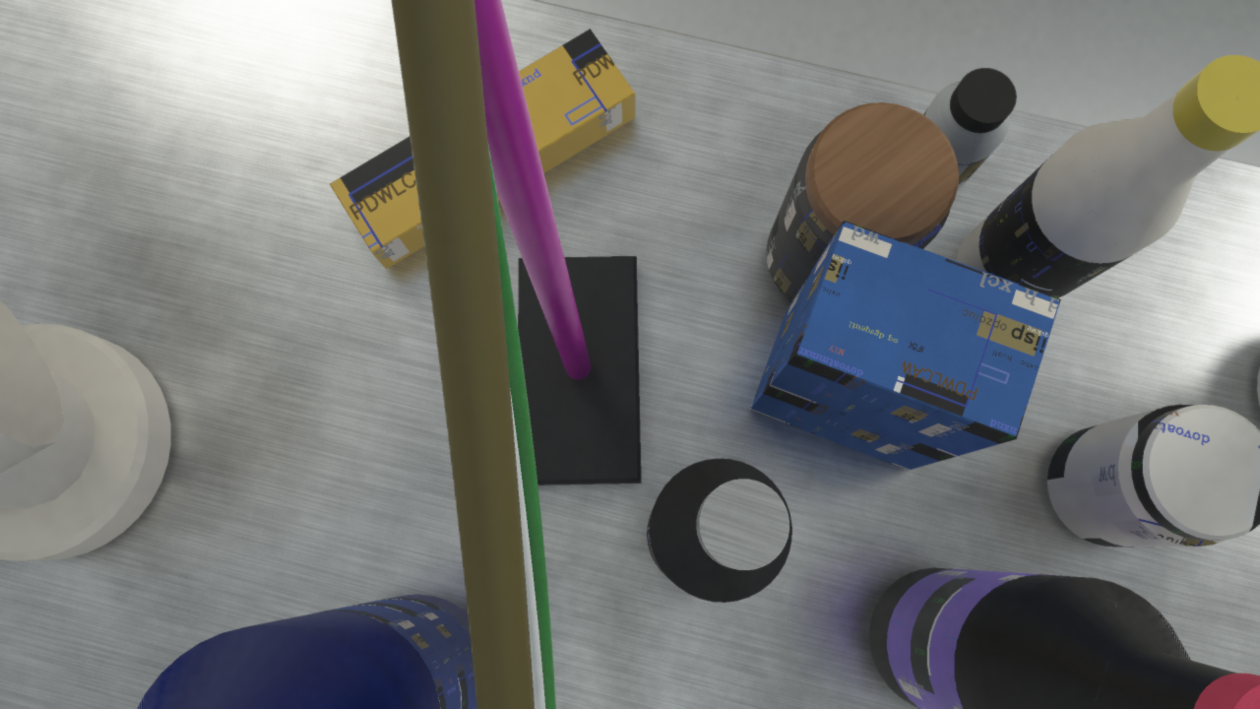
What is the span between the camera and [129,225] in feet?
1.969

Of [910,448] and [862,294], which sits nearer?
[862,294]

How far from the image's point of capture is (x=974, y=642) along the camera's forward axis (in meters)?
0.389

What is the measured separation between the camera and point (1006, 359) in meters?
0.413

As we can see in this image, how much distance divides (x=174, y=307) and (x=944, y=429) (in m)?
0.432

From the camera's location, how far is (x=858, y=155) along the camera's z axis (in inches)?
18.10

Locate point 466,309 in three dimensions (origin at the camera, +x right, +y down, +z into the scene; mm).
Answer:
(-29, -8, 180)

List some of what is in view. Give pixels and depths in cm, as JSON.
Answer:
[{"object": "jar", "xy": [863, 186], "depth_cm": 45.7}]

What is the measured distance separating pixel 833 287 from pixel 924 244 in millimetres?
78

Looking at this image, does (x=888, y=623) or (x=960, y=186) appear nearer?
(x=888, y=623)

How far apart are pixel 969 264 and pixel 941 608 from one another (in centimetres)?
21.1

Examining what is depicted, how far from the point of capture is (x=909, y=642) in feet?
1.556

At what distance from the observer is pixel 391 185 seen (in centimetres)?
56.8

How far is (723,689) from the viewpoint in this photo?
21.62 inches

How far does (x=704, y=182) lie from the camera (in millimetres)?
603

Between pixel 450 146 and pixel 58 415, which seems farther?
pixel 58 415

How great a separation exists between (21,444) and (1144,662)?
1.416ft

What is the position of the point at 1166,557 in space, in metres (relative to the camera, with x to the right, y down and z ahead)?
(0.296, 0.112, 0.561)
